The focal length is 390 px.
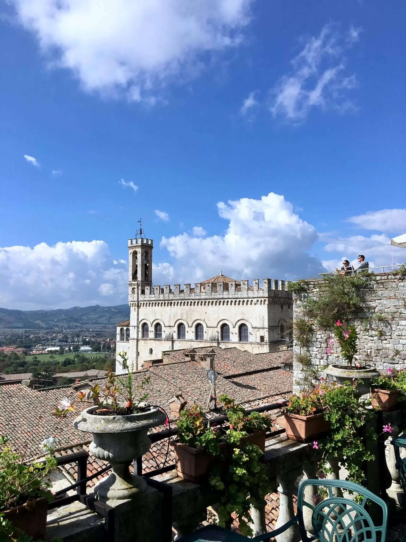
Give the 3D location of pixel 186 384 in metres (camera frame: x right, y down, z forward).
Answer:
(-0.72, 4.90, 16.97)

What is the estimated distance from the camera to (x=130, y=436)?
7.88 feet

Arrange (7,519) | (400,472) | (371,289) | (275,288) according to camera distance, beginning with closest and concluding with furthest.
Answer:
(7,519) → (400,472) → (371,289) → (275,288)

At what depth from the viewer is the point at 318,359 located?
11.3m

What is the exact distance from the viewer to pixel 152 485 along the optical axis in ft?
8.68

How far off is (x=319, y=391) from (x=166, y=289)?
118ft

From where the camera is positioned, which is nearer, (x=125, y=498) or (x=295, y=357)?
(x=125, y=498)

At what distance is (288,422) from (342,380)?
1.94 meters

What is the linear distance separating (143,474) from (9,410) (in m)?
11.9

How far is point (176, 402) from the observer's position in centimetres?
634

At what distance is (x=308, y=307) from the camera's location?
1138cm

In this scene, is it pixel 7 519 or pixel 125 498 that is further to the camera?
pixel 125 498

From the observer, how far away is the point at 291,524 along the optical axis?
8.84 ft

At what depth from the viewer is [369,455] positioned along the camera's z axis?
3832 millimetres

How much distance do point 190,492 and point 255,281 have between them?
104 feet

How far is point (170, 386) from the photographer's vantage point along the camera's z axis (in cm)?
1617

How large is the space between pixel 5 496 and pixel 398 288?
33.5 feet

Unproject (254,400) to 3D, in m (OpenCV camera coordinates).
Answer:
(1.50, 3.78, 11.45)

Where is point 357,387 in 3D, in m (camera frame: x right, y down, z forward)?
(2.00, 1.50, 5.05)

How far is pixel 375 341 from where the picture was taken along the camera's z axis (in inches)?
410

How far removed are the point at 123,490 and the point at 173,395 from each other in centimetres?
1313

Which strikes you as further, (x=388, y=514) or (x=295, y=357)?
(x=295, y=357)

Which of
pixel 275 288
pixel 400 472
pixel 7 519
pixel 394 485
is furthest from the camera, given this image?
pixel 275 288
